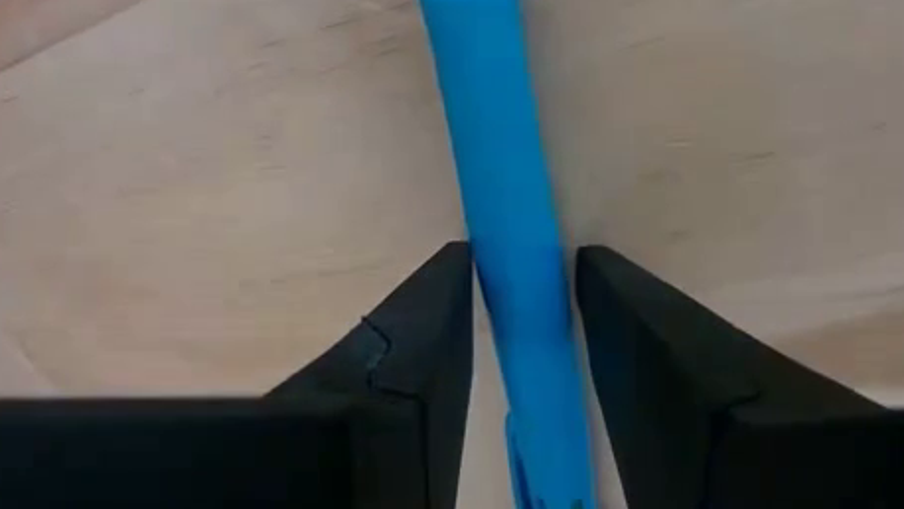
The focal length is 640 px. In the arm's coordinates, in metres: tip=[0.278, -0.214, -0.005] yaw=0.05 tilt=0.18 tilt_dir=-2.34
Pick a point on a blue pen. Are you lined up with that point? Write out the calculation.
Blue pen: pixel (502, 218)
Going straight down, the gripper lands at: (539, 276)
Error right in the image: about -0.005 m
Error up in the image: about 0.018 m
Image right, in the arm's axes = (cos(yaw), sin(yaw)) = (cos(0.05), sin(0.05)) = (0.999, 0.050)
Image up, in the arm's axes = (-sin(yaw), cos(yaw)) = (-0.050, 0.999)
Move = error right * image right + error up * image up = -0.005 * (0.999, 0.050) + 0.018 * (-0.050, 0.999) = (-0.006, 0.018) m
New position = tip + move = (0.278, -0.214) + (-0.006, 0.018) = (0.272, -0.196) m
Distance to move = sqrt((-0.006)^2 + 0.018^2) = 0.019 m
Lined up (within 0.02 m)? 0.019 < 0.02, so yes
